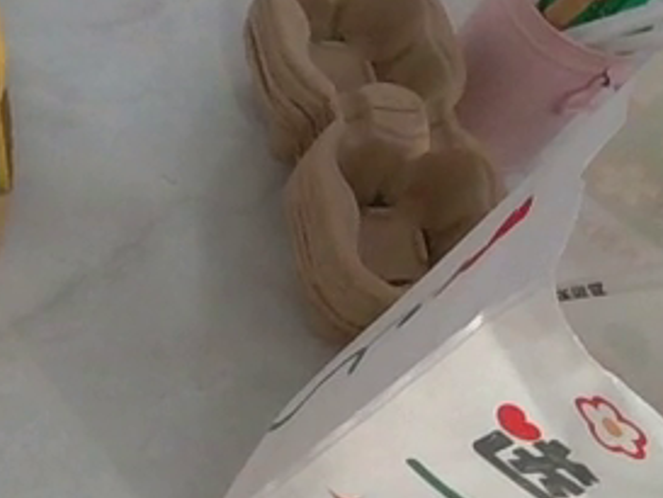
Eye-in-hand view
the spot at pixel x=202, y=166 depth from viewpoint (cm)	51.2
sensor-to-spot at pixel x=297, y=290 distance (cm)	49.6
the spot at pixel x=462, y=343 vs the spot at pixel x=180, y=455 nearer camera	spot at pixel x=462, y=343
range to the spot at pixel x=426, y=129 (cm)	47.5
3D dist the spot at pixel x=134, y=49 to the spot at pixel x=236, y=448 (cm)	23.5
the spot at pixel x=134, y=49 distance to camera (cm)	53.3
